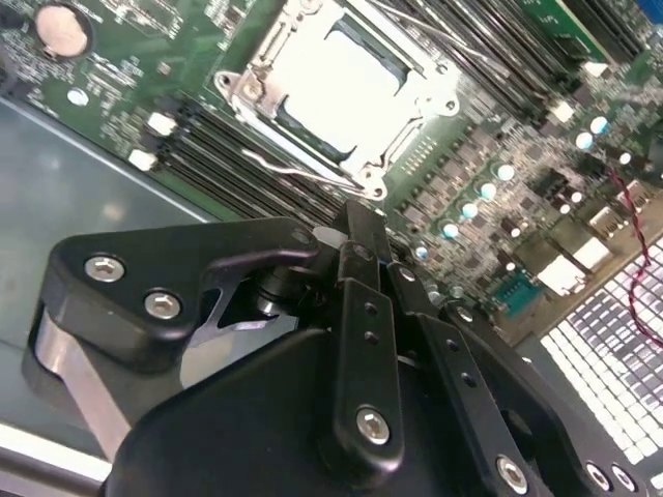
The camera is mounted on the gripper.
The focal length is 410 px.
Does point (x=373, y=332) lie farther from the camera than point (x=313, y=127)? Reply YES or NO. NO.
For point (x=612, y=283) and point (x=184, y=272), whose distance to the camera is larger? Point (x=612, y=283).
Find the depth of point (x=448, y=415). Approx. 3.1in.
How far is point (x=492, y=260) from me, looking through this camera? Approx. 9.8in.
